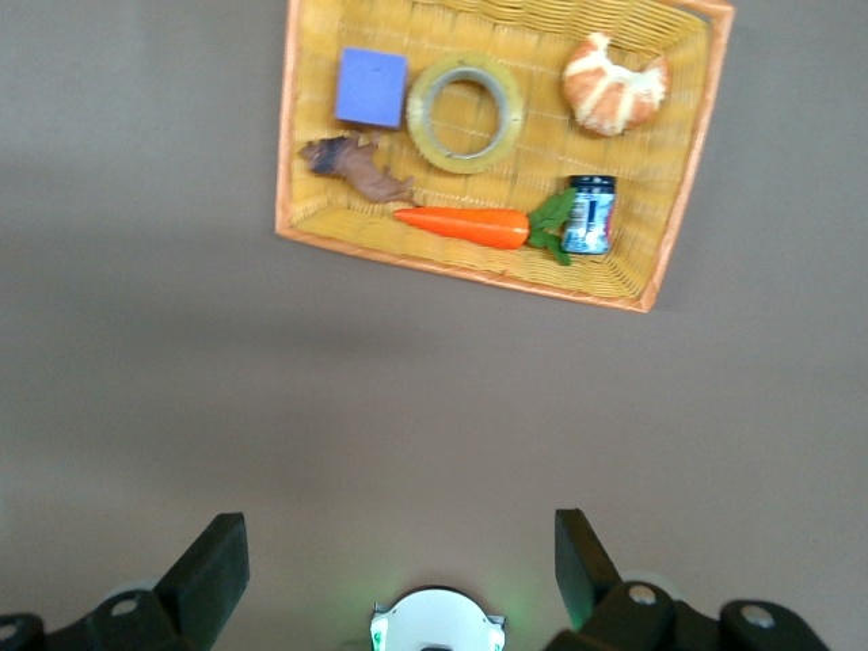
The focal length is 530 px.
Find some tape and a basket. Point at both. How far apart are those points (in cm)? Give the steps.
Tape: at (471, 67), depth ≈ 49.6 cm
Basket: at (532, 34), depth ≈ 52.4 cm
Difference in the image plane ≈ 7.9 cm
Depth difference = 52.4 − 49.6 = 2.8 cm
Total distance = √(difference in the image plane² + depth difference²) = √(7.9² + 2.8²) = 8.4 cm
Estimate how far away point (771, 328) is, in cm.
59.4
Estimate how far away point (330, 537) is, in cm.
70.0
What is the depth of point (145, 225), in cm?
59.3
